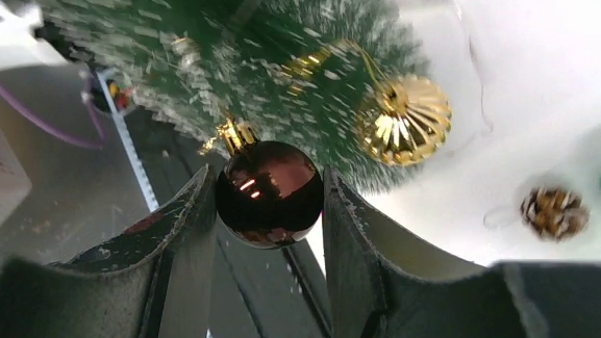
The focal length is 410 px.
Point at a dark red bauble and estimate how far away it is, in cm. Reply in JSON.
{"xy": [268, 185], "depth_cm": 12.7}
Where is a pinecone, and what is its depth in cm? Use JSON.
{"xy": [555, 211], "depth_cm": 31.0}
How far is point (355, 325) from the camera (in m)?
0.08
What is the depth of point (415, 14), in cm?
39.8
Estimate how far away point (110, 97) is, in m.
0.52
